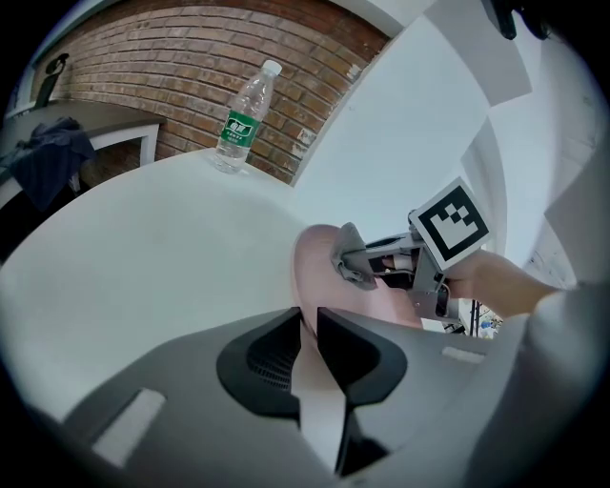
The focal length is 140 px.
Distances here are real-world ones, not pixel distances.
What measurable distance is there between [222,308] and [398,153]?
19.84 inches

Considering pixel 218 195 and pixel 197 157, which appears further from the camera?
pixel 197 157

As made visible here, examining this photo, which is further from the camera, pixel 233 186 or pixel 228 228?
pixel 233 186

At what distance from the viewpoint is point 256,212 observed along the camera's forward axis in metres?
0.22

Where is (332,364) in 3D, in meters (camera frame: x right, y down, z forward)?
(0.018, 0.090, 0.086)

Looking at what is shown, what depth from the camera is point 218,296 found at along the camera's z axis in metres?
0.11

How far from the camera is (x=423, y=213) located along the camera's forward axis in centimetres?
11.5

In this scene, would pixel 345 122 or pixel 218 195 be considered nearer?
pixel 218 195

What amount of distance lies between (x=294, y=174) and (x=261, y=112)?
1.163 ft

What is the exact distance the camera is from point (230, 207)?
0.19m

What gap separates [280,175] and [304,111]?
259mm

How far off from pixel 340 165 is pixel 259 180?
0.22 meters

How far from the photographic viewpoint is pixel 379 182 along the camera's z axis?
0.39m

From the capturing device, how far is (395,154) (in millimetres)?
334

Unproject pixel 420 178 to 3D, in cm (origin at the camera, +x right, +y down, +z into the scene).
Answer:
(36.5, -20.3, 37.1)

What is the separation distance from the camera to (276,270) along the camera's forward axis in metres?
0.16

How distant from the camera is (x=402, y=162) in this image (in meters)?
0.34

